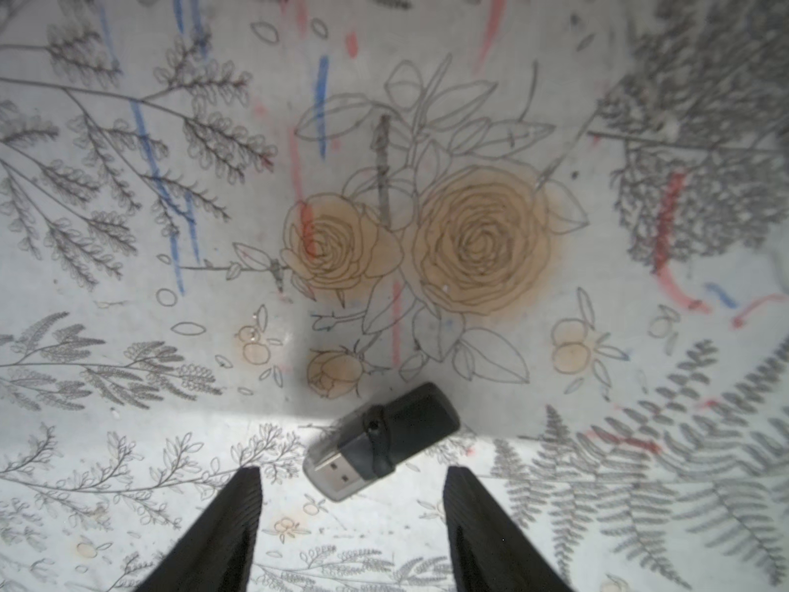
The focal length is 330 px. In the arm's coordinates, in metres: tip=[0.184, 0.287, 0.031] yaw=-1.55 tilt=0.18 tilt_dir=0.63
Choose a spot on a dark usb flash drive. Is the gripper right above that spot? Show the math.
Dark usb flash drive: at (398, 428)
Where the gripper would land: (359, 448)
Offset right in the picture ≈ 0.012 m
Offset up in the picture ≈ 0.008 m
Picture right, in the arm's axes = (cos(yaw), sin(yaw)) = (cos(-1.55), sin(-1.55)) = (0.021, -1.000)
Picture up, in the arm's axes = (-sin(yaw), cos(yaw)) = (1.000, 0.021)
Move = offset right · picture right + offset up · picture up = 0.012 · (0.021, -1.000) + 0.008 · (1.000, 0.021) = (0.008, -0.012) m
Target = tip + move = (0.184, 0.287) + (0.008, -0.012) = (0.192, 0.275) m
Length of the move = √(0.008² + (-0.012)²) = 0.014 m
Lined up (within 0.02 m)? 0.014 < 0.02, so yes
